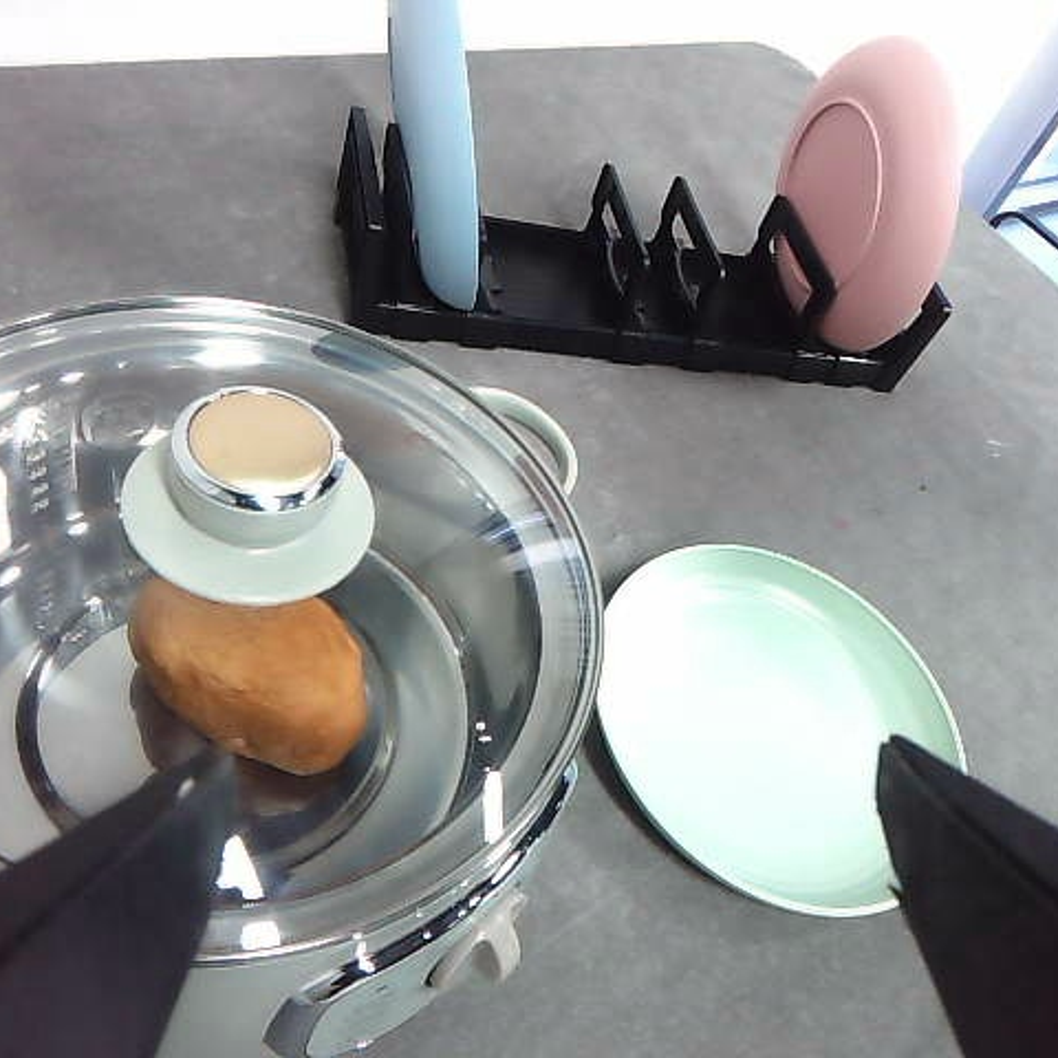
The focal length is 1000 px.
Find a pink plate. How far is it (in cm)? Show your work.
Location: (865, 190)
Edge pixels: (858, 47), (883, 344)
Size in pixels = √((883 − 858)² + (344 − 47)²) = 298 px
Real size ≈ 19.1 cm
Distance = focal length × real size / size in pixels = 1000 × 19.1 / 298 = 64.1 cm
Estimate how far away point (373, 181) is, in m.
0.59
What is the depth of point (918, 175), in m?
0.61
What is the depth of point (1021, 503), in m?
0.73
